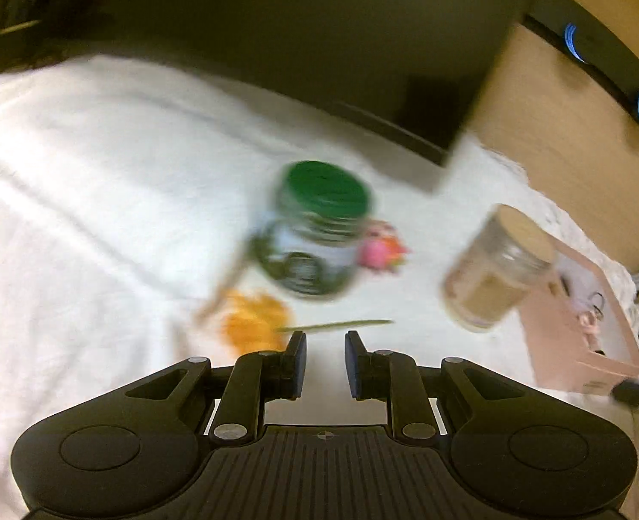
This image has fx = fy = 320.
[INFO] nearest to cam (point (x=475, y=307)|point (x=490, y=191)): point (x=475, y=307)
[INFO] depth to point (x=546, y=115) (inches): 13.1
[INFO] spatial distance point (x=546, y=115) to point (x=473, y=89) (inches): 7.6
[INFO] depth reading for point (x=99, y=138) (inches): 9.4
